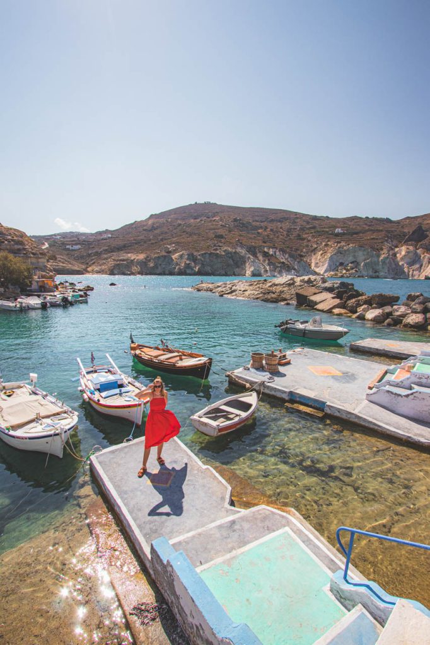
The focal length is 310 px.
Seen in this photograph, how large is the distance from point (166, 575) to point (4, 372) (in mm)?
20469

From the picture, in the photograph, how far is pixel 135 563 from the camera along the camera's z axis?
254 inches

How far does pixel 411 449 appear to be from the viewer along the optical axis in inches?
440

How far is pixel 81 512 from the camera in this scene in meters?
8.28

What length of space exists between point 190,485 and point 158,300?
57526mm

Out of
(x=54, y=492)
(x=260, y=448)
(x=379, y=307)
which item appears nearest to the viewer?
(x=54, y=492)

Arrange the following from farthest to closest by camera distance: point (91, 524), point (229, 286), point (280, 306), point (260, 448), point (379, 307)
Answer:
point (229, 286), point (280, 306), point (379, 307), point (260, 448), point (91, 524)

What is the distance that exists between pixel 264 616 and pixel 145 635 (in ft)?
6.82

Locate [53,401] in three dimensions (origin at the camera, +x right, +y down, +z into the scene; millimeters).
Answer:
(-6983, 3430, 13242)

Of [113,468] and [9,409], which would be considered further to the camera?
[9,409]

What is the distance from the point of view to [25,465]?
1062 centimetres

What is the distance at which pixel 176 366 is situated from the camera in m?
18.5

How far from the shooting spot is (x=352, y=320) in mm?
41469

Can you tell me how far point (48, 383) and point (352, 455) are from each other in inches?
659

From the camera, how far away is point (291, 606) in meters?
4.66

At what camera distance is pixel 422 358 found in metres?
16.7

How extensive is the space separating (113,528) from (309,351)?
59.3 ft

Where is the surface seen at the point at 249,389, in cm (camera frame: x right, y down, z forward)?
(186, 363, 1650)

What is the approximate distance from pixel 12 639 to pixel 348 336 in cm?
3225

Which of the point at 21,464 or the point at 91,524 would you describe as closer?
the point at 91,524

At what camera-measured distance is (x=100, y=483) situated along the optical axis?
8.76 metres

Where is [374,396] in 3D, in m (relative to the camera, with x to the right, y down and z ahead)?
(7.25, 3.37, 13.91)

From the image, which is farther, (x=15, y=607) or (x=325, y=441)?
(x=325, y=441)
